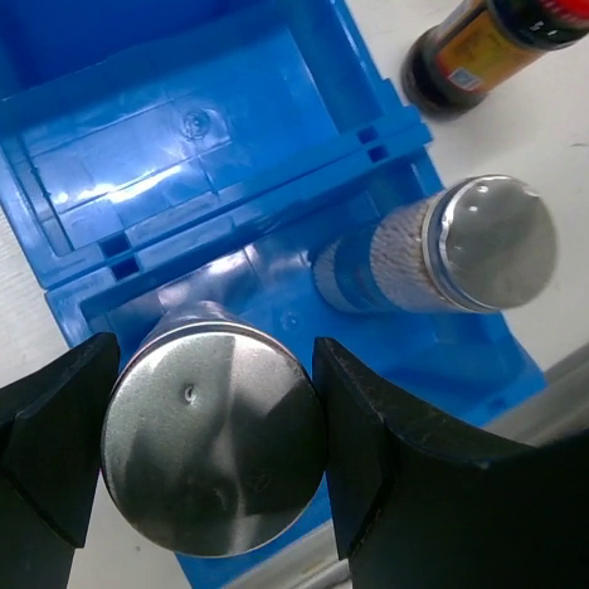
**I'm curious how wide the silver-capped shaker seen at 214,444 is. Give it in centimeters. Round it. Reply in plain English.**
I'd put it at 6 cm.

